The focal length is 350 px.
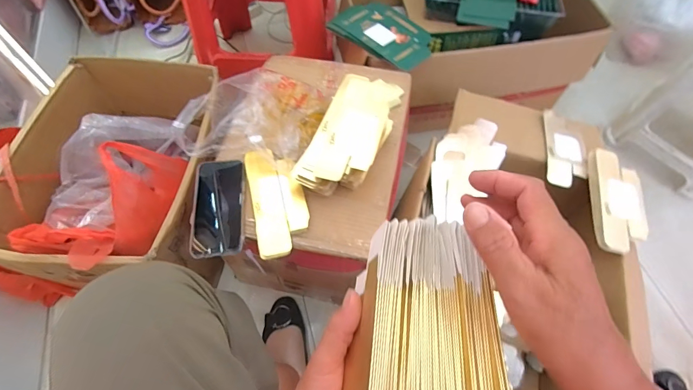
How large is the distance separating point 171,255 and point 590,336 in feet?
1.887

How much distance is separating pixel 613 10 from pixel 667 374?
1234mm

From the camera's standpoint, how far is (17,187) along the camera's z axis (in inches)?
24.95

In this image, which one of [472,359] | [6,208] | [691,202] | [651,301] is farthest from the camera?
[691,202]

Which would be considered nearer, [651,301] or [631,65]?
[651,301]

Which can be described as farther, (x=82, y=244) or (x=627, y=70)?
(x=627, y=70)

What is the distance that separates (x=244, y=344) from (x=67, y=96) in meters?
0.658

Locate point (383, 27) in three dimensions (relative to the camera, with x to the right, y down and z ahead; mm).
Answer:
(80, -369, 778)

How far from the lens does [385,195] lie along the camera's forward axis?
58.6 cm

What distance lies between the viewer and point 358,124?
557mm

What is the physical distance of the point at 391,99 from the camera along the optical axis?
677 millimetres

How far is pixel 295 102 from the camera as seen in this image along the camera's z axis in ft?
2.077

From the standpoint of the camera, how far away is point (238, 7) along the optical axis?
113.0cm

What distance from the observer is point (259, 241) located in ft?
1.731

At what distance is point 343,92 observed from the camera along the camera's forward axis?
59.0 cm

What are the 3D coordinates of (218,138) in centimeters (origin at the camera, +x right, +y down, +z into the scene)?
(-21.2, -9.4, 58.4)

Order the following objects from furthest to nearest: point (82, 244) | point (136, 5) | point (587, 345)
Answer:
point (136, 5)
point (82, 244)
point (587, 345)

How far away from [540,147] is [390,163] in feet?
1.031

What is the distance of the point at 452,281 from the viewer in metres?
0.274

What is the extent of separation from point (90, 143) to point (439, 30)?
0.745m

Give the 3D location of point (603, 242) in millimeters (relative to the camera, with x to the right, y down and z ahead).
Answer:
(427, 79, 588)

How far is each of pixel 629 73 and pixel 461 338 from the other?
4.419 feet

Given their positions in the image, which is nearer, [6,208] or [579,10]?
[6,208]
